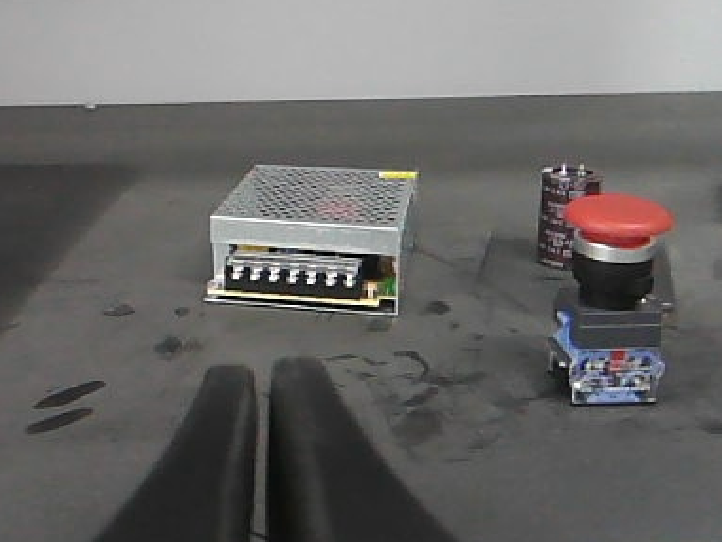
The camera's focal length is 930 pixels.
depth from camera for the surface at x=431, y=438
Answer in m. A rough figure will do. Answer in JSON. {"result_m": 0.36}
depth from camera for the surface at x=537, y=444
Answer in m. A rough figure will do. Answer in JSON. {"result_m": 0.36}
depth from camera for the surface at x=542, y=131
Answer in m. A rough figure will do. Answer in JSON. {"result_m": 0.83}
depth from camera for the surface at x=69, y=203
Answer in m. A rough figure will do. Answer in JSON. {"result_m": 0.62}
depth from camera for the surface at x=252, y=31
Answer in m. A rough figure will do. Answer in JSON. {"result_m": 0.93}
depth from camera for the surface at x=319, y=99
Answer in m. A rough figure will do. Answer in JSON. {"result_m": 0.97}
